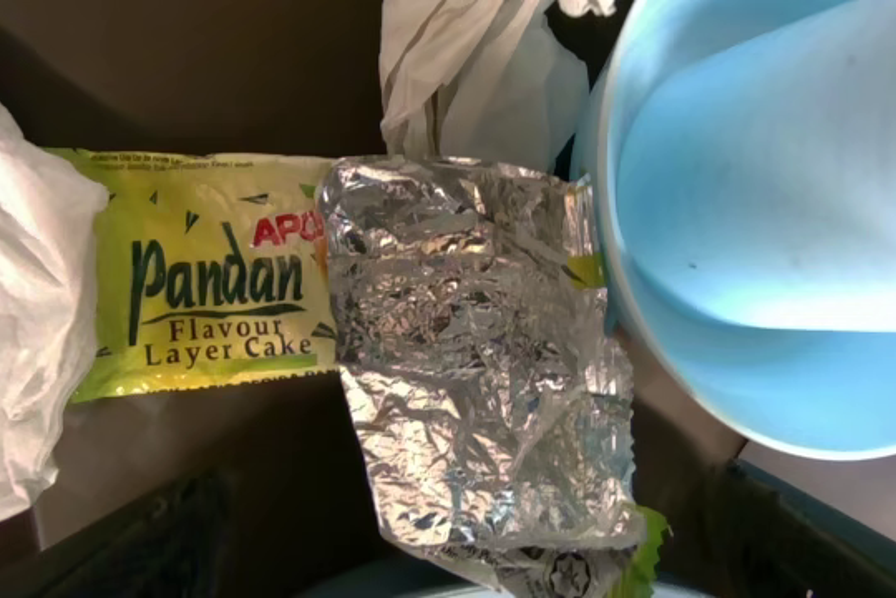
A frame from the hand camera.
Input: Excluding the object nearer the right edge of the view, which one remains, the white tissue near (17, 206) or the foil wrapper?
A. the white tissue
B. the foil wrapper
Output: A. the white tissue
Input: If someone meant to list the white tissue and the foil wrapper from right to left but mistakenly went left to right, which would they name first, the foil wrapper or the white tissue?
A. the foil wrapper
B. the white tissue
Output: B. the white tissue
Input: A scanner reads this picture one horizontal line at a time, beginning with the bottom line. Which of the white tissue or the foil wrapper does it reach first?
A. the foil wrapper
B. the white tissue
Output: A. the foil wrapper
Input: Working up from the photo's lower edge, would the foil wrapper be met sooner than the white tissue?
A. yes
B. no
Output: A. yes
